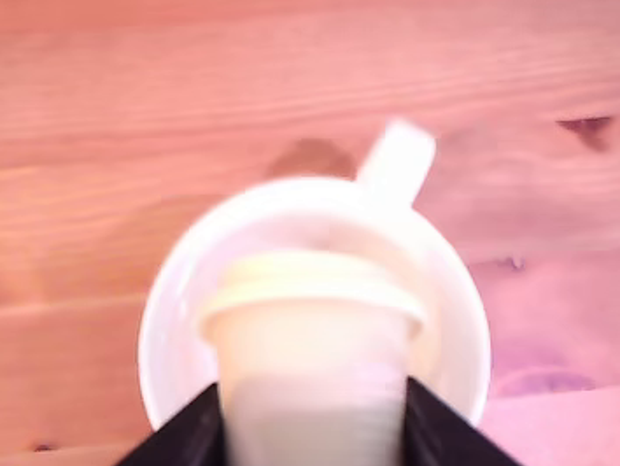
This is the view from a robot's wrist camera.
From the camera, how far is the cream capsule @ 309,409?
1) 4.0 centimetres
2) 10.8 centimetres
3) 17.7 centimetres
4) 6.5 centimetres
-> 2
From the camera, how far is the surface at 272,305?
1) 22.8 centimetres
2) 46.8 centimetres
3) 11.1 centimetres
4) 96.3 centimetres
-> 3
From the camera, how far is the surface at 133,153?
1) 90.0 centimetres
2) 163.9 centimetres
3) 27.2 centimetres
4) 49.4 centimetres
-> 3
From the camera, how far is the mug @ 172,309?
1) 40.3 centimetres
2) 19.1 centimetres
3) 9.1 centimetres
-> 2
From the camera, how far is the surface at 408,27?
1) 59.6 centimetres
2) 28.5 centimetres
-> 2
From the camera, how far is the surface at 591,172?
1) 28.4 centimetres
2) 17.9 centimetres
-> 1
